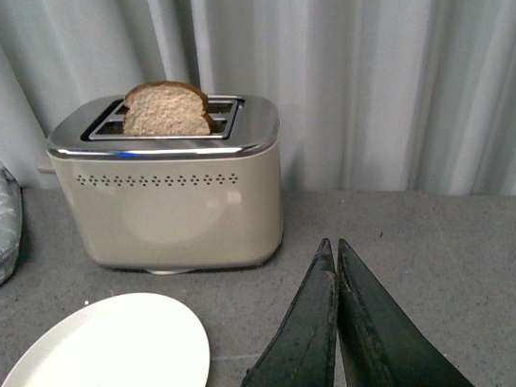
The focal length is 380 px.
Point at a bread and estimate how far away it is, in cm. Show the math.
Location: (164, 107)
Edge pixels: (128, 108), (206, 108)
Span in pixels = 206 − 128 = 78 px
Actual span ≈ 8.6 cm
Depth = focal length × actual span / span in pixels = 380 × 8.6 / 78 = 41.9 cm
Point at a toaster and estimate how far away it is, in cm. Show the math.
Location: (164, 204)
Edge pixels: (62, 187), (278, 179)
Span in pixels = √((278 − 62)² + (187 − 179)²) = 216 px
Actual span ≈ 23.2 cm
Depth = focal length × actual span / span in pixels = 380 × 23.2 / 216 = 40.8 cm
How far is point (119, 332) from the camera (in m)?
0.398
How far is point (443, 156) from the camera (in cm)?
62.3
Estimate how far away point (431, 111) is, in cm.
59.4
